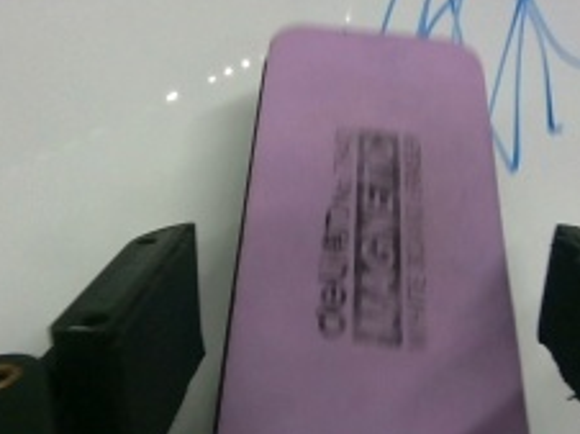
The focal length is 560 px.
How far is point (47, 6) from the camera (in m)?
0.169
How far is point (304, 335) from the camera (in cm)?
8.2
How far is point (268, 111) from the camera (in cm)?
9.8
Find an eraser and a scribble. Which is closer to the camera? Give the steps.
Eraser: pixel (373, 347), depth: about 8.2 cm
Scribble: pixel (522, 3), depth: about 18.8 cm
Depths: 8.2 < 18.8
Closer: eraser
